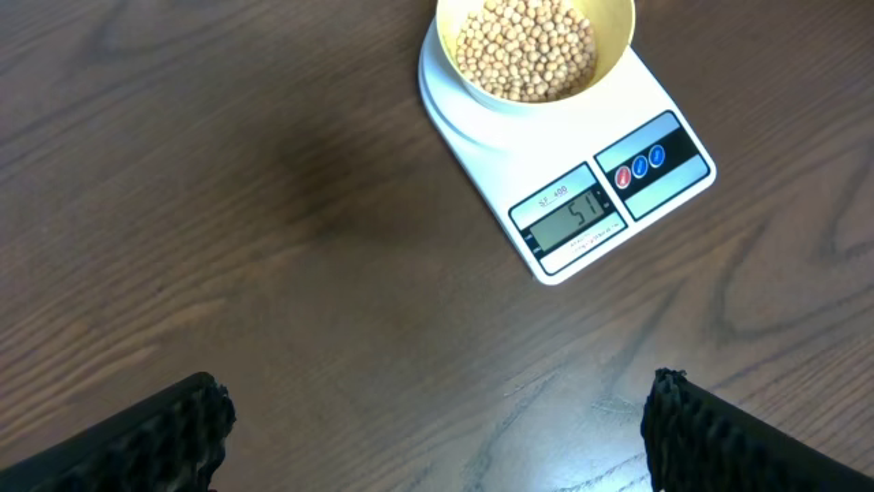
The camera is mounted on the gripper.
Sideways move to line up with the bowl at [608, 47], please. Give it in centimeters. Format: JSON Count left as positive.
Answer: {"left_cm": -11.0}
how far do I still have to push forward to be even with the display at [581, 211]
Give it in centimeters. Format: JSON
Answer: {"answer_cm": 22.0}
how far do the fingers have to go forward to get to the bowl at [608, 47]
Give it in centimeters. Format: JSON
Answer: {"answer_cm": 24.6}
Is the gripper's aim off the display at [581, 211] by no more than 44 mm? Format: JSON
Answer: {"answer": false}
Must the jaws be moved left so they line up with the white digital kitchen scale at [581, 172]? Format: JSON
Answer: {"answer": false}
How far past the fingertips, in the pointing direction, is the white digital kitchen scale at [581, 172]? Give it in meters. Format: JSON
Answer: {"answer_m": 0.233}
